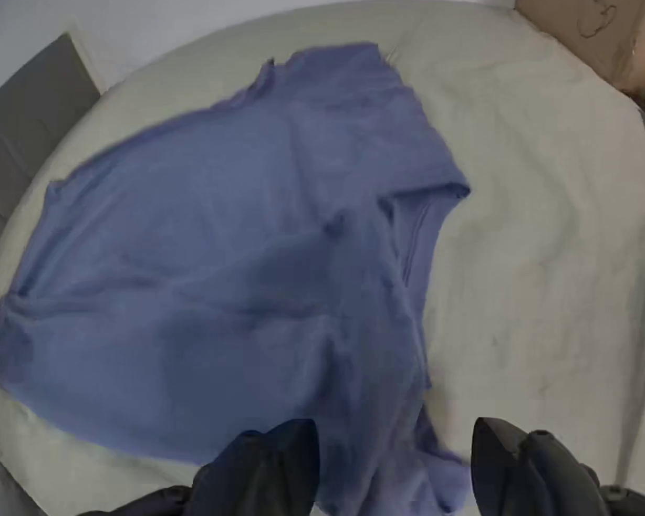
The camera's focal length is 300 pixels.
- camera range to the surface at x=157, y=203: 12.9 inches
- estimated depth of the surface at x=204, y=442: 7.0 inches
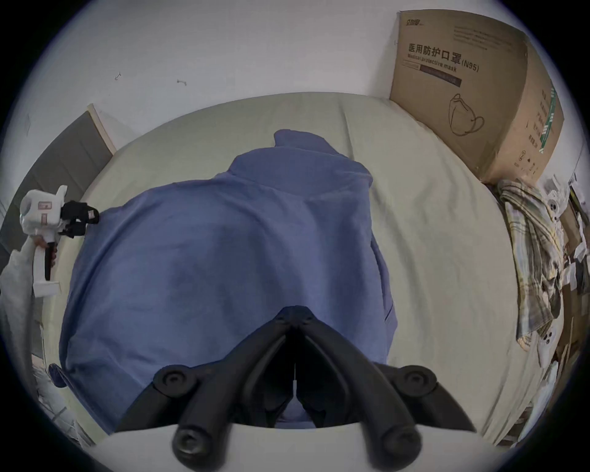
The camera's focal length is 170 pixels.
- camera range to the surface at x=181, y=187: 9.1 inches
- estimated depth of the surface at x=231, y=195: 8.3 inches
